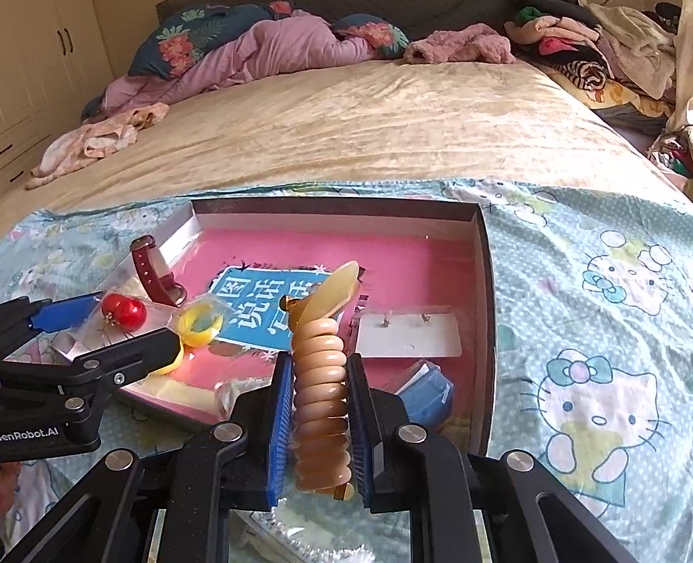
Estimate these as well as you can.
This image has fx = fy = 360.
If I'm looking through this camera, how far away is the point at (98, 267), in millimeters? 335 mm.
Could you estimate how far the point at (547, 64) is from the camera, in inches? 43 in.
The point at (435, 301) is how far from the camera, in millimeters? 253 mm.
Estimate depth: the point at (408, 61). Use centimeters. 109 cm.
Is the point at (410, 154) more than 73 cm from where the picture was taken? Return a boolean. False
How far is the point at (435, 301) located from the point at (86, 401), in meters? 0.22 m.
